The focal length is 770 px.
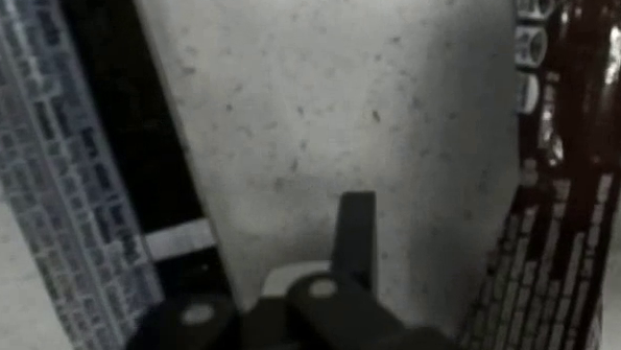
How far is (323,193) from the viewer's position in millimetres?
170

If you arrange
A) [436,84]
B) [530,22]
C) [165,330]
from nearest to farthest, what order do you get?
1. [165,330]
2. [530,22]
3. [436,84]

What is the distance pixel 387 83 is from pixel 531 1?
0.04 meters

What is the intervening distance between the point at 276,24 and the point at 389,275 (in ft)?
0.20

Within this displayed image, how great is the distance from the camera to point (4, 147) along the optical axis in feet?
0.50

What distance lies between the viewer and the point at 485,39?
15.7cm

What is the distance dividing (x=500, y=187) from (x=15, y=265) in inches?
4.30

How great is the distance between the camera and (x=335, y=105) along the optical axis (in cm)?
16.3

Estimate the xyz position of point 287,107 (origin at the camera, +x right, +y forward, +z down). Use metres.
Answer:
(-0.005, 0.164, -0.015)

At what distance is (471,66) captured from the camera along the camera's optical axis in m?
0.16

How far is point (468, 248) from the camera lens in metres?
0.17

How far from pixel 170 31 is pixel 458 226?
7.5 cm

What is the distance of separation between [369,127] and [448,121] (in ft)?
0.06

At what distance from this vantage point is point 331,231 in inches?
6.76

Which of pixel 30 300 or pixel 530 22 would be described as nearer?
pixel 530 22

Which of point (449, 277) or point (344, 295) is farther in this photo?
point (449, 277)

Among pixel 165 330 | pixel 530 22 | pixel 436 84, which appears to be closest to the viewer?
pixel 165 330

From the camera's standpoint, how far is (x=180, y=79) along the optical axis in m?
0.16

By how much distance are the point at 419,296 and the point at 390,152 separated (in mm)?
35

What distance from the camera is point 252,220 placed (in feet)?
0.56

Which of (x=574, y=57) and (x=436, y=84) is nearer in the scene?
(x=574, y=57)

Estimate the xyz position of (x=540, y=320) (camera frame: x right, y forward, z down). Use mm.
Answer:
(46, 149, 29)

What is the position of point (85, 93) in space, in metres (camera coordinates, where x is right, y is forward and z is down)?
(-0.041, 0.146, -0.015)
